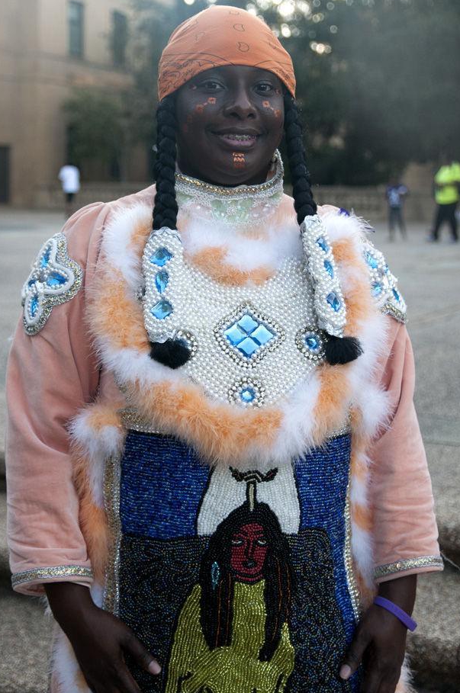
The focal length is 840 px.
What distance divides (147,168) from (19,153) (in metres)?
6.30

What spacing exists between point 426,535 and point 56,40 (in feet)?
108

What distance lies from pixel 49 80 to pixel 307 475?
1288 inches

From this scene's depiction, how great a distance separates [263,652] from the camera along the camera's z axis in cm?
165

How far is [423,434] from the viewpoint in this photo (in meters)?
3.95

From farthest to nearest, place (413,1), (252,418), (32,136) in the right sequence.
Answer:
(32,136) > (413,1) > (252,418)

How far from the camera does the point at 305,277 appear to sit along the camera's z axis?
1.70m

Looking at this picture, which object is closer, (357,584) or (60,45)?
(357,584)

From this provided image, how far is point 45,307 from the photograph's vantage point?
5.40 ft

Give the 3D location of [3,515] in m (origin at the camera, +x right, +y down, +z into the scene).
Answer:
(-0.91, 0.68, 3.37)

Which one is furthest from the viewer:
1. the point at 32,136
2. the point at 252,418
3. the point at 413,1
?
the point at 32,136

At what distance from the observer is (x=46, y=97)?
31886 millimetres

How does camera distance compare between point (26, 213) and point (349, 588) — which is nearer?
point (349, 588)

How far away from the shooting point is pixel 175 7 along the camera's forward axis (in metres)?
30.8

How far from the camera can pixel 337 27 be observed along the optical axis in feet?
91.4

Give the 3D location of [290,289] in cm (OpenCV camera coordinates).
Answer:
(12, -12, 169)

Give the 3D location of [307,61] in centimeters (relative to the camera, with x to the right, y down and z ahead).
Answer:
(267, -987, 2903)

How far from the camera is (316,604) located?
66.5 inches

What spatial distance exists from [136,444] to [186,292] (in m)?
0.31

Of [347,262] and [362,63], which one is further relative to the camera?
[362,63]

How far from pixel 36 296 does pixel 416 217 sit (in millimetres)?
24256

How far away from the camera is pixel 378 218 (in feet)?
80.5

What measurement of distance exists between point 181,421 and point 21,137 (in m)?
32.6
